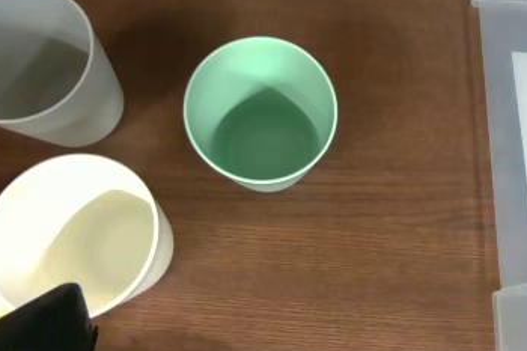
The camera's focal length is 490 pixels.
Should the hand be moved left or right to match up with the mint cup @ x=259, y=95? Left.
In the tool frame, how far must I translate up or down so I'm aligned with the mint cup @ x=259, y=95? 4.3 cm down.
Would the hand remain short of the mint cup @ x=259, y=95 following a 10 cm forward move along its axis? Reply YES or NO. YES.
